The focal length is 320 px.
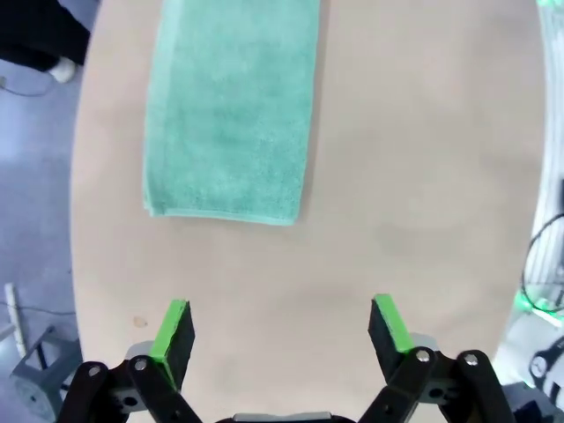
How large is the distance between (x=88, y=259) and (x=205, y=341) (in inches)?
7.08

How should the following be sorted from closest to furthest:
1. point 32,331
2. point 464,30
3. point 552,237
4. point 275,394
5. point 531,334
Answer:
point 464,30
point 275,394
point 531,334
point 552,237
point 32,331

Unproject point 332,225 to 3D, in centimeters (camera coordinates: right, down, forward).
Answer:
(5.5, 0.8, 33.9)

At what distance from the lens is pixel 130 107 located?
0.32 metres

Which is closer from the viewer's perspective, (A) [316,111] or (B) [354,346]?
(A) [316,111]

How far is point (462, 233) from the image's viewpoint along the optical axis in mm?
339

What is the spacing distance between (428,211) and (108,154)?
37.1 cm

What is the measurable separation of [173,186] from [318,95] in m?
0.18

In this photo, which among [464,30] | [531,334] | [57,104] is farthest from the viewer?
[57,104]

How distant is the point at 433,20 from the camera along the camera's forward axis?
29.4 cm

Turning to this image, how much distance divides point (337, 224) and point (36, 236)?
5.278 feet

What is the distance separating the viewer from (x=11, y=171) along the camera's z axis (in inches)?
48.16

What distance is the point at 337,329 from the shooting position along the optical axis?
36.0 cm

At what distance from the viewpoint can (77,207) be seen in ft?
1.11

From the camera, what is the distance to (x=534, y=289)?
19.26 inches

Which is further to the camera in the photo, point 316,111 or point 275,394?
point 275,394

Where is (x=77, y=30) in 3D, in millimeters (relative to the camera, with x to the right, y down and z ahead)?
(-678, -625, 777)

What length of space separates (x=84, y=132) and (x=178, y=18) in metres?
0.17

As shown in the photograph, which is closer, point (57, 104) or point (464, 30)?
point (464, 30)

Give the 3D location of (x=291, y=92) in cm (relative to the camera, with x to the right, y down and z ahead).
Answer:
(1.1, -13.0, 31.3)

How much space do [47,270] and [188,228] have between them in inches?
58.71

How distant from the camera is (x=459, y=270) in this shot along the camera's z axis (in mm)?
347

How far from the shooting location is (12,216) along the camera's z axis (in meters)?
1.27
